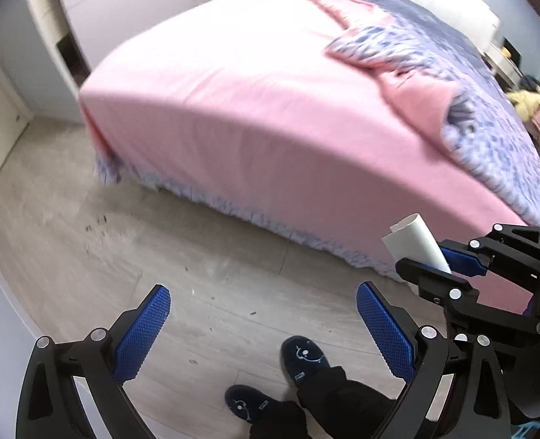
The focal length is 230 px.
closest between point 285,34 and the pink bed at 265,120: the pink bed at 265,120
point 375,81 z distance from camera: 0.390 meters
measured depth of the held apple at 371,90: can't see any held apple
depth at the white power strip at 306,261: white power strip not found
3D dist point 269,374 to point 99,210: 0.859 meters
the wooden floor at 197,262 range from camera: 0.691 meters
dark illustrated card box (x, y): not found
